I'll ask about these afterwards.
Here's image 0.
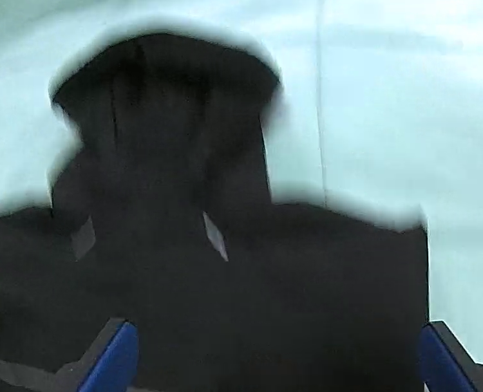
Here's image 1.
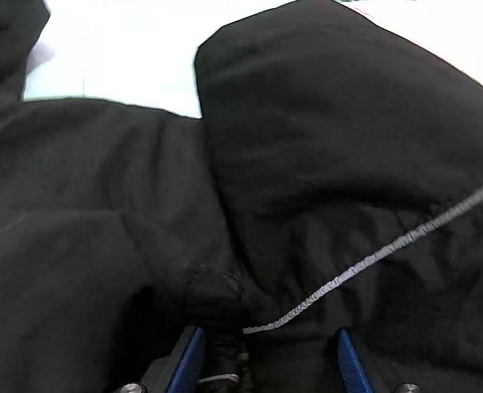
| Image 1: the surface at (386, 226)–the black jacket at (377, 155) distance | 2.8 centimeters |
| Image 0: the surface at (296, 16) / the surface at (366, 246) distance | 37.3 centimeters |
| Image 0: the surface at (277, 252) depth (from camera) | 32.3 centimeters |
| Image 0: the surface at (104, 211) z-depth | 37.2 centimeters |
